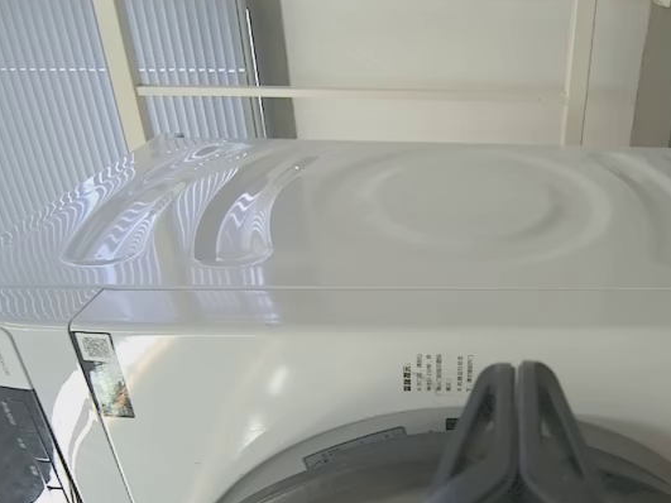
How much farther from the viewer is pixel [263, 108] than pixel [339, 310]?
67.3 cm
Compare the depth of pixel [267, 218] and pixel [589, 267]; which is closer to the camera?
Pixel [589, 267]
Is pixel [660, 264] nearer the camera than pixel [151, 273], or is it the reverse?
Pixel [660, 264]
How far does the camera sit from pixel [487, 70]?
95.2 cm
For the log: distance between pixel [660, 264] and pixel [487, 70]?
63.2 cm
Distance of pixel [267, 218] relative to pixel [589, 267]?
26.1 cm
